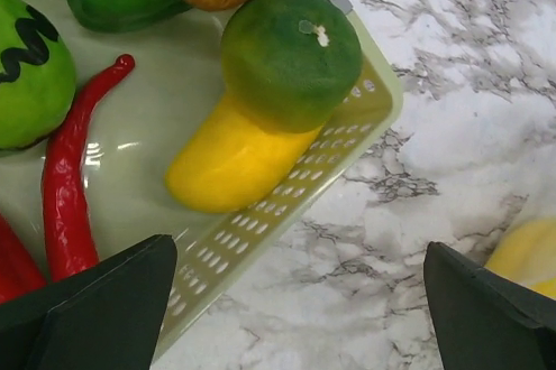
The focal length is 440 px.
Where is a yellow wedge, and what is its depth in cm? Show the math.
Position in the image: (233, 162)
Opposite edges: (201, 125), (278, 184)
Apparent size = sqrt((278 - 201)^2 + (184 - 125)^2) = 97 px
Actual size ≈ 5.7 cm
Depth = focal length * actual size / apparent size = 440 * 5.7 / 97 = 25.9 cm
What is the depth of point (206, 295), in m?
0.22
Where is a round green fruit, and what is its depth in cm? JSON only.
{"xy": [290, 56], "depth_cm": 20.5}
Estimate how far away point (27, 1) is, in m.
0.25
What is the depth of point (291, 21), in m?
0.21
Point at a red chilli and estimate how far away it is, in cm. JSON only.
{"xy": [70, 181], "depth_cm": 23.8}
